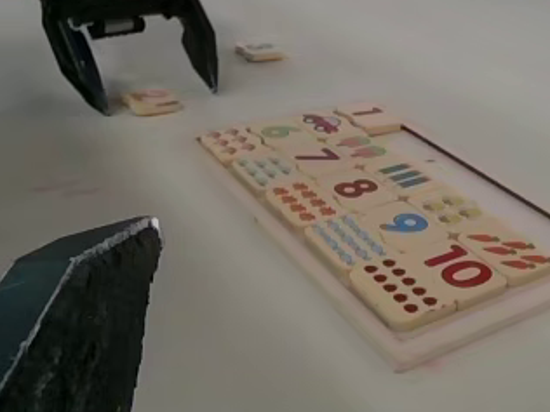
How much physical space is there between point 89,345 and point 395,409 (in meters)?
0.154

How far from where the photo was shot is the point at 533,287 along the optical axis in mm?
260

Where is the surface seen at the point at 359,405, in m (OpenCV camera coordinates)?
(0.027, 0.063, 0.212)

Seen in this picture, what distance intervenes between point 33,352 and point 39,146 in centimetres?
32.5

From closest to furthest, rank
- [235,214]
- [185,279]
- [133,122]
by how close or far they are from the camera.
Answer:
[185,279]
[235,214]
[133,122]

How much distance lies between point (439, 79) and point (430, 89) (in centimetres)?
2.5

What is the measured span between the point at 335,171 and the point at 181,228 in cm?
8.3

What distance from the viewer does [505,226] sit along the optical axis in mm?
292

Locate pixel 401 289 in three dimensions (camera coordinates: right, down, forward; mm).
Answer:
(48, 31, 254)

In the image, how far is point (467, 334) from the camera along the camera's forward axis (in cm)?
23.8

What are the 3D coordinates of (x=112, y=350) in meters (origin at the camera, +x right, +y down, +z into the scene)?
(-0.020, 0.018, 0.084)

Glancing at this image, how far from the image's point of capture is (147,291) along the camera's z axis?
0.329 ft

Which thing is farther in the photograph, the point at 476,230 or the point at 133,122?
the point at 133,122

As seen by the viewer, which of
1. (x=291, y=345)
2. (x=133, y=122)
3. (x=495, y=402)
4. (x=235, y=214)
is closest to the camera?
(x=495, y=402)

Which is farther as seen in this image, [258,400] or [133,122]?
[133,122]

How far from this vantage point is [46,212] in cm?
31.3

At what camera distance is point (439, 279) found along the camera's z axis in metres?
0.259

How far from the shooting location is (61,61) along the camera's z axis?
0.414m

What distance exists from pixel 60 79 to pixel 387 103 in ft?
0.705

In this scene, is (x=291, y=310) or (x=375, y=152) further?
(x=375, y=152)

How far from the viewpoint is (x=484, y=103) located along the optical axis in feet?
1.411

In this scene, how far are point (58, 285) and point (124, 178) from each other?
0.901 ft

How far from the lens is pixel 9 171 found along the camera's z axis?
1.140 feet
